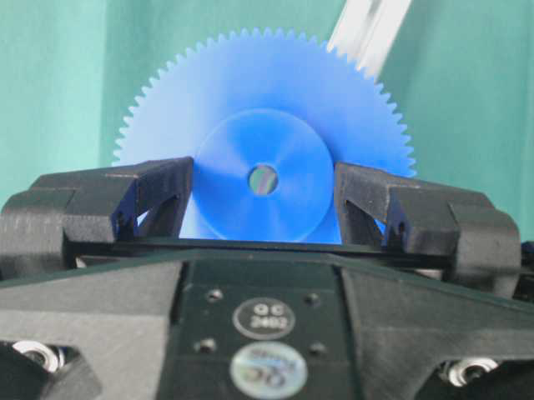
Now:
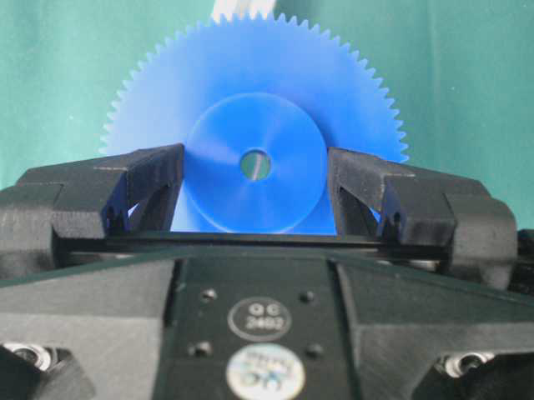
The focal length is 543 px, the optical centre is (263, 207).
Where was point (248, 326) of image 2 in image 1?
moved
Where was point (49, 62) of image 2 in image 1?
[158, 77]
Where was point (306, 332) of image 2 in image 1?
moved
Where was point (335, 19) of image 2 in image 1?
[439, 67]
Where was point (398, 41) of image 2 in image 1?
[496, 94]
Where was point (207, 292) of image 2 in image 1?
moved
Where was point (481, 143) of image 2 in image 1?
out of view
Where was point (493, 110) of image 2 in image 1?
out of view
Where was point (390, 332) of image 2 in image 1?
moved
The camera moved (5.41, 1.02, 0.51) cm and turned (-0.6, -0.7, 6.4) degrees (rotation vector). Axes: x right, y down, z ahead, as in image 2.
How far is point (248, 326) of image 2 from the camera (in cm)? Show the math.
In image 1: it moved, so can't triangulate
Estimated depth ≈ 8.1 cm
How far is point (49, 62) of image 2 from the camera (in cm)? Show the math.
In image 1: (158, 77)
Lens distortion: small
Corrected for the turn = (158, 77) rotated by (0.6, 0.7, -6.4) degrees = (150, 83)
Shift in x = 150 - 49 = 101 px
Pixels from centre = 150 - 263 = -113 px
Depth = (focal length * move right - pixels from centre * move ahead) / shift = (543 * 5.41 - (-113) * 0.51) / 101 = (2937.63 - (-57.63)) / 101 = 2995.26 / 101 = 29.7 cm
